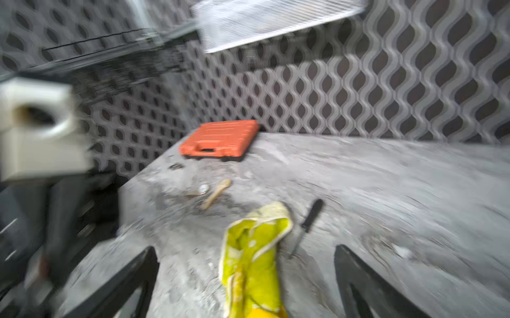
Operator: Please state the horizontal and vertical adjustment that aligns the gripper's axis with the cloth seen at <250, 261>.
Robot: 0.5 cm right / 19.3 cm down
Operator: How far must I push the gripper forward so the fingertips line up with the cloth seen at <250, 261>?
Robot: 13.1 cm
